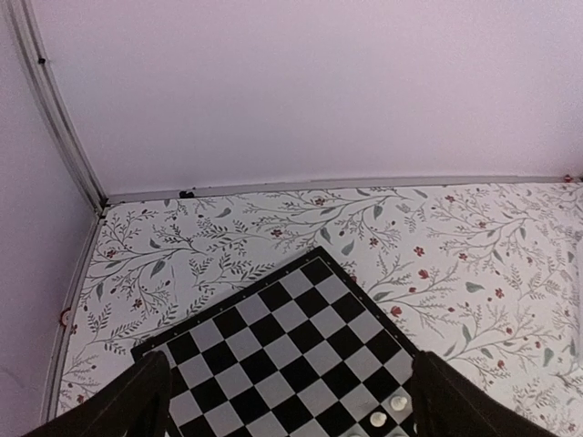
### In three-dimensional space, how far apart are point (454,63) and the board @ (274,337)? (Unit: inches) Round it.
around 18 in

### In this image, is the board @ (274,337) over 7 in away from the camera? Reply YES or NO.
YES

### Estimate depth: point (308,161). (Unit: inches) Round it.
around 21 in

